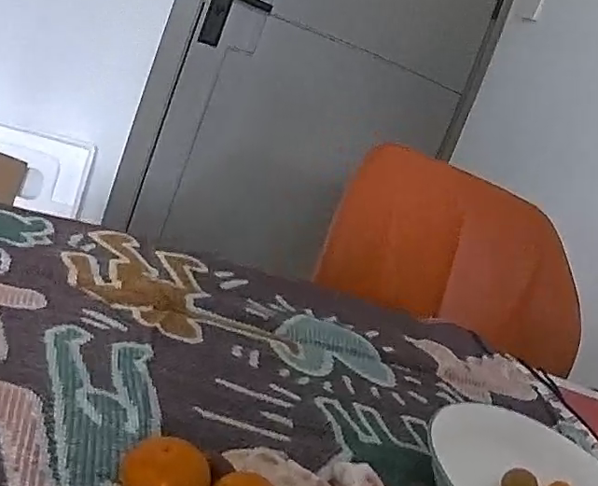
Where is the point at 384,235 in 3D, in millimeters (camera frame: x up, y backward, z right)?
(12, -969, 120)

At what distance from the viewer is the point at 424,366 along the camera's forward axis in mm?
614

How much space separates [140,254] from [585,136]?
4.099 ft

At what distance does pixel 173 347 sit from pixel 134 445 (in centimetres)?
15.6

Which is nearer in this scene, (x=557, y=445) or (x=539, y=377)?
(x=557, y=445)

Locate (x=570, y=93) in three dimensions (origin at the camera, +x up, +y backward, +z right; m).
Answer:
(0.375, -1.596, 0.676)

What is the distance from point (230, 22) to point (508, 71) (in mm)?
777

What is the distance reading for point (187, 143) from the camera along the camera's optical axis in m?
1.832

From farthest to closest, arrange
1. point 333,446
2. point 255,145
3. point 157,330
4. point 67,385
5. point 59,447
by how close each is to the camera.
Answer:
point 255,145
point 157,330
point 333,446
point 67,385
point 59,447

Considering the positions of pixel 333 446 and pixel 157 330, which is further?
pixel 157 330

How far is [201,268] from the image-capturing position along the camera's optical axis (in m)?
0.636

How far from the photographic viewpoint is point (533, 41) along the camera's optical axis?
70.13 inches

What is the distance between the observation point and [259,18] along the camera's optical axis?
1768 millimetres

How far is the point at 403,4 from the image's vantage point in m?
1.856

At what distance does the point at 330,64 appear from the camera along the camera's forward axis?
1863 millimetres

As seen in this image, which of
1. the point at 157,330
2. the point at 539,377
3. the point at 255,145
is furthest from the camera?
the point at 255,145

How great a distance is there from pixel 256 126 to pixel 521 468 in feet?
4.976

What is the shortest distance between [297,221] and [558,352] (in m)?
1.072

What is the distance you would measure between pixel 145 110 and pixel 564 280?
1158 millimetres

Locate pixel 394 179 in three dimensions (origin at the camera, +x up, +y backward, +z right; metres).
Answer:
(0.091, -0.984, 0.137)

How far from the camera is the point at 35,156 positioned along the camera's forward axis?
171.2 cm

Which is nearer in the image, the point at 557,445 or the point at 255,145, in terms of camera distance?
the point at 557,445

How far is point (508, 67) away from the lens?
186.0cm
